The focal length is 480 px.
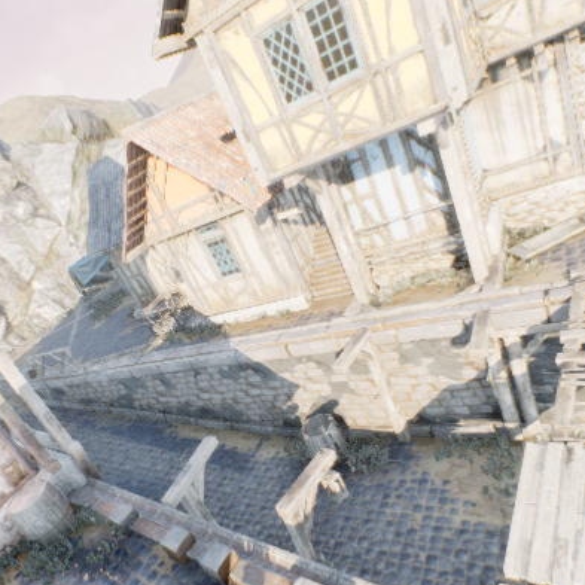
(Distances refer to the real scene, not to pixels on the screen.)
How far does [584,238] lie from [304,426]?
7641mm

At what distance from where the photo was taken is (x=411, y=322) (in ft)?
35.9

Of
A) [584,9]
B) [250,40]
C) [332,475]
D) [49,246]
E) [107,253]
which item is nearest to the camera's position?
[332,475]

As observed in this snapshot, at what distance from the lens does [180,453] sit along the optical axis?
14680 millimetres

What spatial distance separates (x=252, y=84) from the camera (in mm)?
9643

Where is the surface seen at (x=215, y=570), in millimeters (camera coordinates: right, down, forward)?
(-1094, 3952, 6211)

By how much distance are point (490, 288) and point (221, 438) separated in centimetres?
907

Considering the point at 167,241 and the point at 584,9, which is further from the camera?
the point at 167,241

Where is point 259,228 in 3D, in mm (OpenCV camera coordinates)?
(-995, -1681, 13482)

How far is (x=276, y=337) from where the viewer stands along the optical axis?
12.9m

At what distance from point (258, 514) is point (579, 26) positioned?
486 inches

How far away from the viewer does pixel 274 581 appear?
6017 millimetres

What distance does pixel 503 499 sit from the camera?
9.97 metres

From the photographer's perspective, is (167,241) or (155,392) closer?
(167,241)

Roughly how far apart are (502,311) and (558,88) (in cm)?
492

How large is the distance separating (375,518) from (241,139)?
8.77 metres

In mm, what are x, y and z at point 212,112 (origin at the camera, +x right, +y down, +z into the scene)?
(-2521, -5276, 14870)

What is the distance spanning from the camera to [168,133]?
12.9 m

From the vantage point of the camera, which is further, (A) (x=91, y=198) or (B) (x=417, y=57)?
(A) (x=91, y=198)

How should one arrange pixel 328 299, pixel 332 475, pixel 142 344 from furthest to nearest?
pixel 142 344 > pixel 328 299 > pixel 332 475

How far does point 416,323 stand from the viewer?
10.9 m

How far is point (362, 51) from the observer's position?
8.76 m

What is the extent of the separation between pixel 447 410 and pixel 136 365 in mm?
9711
